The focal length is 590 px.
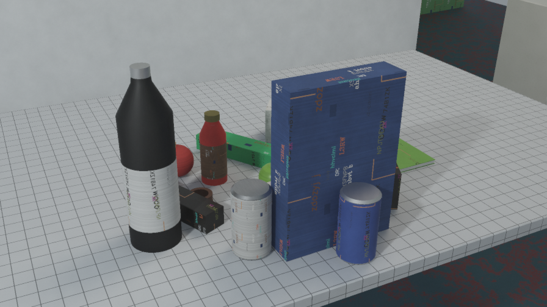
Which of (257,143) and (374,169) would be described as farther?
(257,143)

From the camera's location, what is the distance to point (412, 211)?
1107 millimetres

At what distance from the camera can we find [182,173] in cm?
119.4

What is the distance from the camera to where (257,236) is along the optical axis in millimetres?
943

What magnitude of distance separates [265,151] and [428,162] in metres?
0.35

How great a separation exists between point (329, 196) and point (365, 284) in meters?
0.15

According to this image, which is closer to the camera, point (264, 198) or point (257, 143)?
point (264, 198)

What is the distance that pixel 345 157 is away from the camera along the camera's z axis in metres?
0.93

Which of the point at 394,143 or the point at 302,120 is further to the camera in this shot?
the point at 394,143

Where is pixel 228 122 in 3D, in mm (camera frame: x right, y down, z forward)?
(-113, -78, 1470)

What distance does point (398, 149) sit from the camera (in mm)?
1317

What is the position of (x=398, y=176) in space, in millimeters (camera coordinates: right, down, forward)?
(228, 42, 1078)

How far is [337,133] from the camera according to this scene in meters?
0.90

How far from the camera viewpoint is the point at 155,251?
0.98m

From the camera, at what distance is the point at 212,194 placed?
1118 millimetres

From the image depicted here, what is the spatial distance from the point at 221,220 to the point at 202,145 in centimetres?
17.4

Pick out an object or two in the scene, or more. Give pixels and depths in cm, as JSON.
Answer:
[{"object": "box", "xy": [331, 149], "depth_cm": 91.1}, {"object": "bottle", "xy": [213, 150], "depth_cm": 115.0}, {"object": "can", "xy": [251, 218], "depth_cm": 92.6}]

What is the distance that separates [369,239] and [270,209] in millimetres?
164
